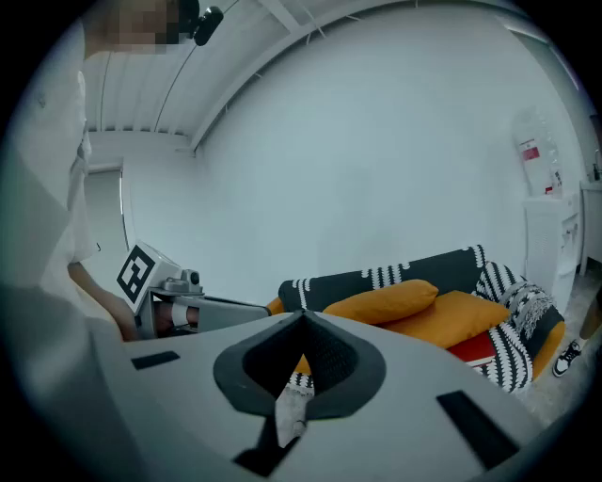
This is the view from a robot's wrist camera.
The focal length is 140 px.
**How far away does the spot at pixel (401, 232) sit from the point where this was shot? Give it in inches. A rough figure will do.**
Approximately 30 in

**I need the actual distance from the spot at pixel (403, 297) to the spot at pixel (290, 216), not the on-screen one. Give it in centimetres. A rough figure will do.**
Approximately 94 cm

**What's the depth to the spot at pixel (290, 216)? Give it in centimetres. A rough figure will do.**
Approximately 114 cm

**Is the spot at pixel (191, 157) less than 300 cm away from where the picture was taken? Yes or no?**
Yes

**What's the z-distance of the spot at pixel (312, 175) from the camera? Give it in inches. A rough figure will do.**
Approximately 38 in

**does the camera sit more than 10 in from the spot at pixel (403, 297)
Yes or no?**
Yes

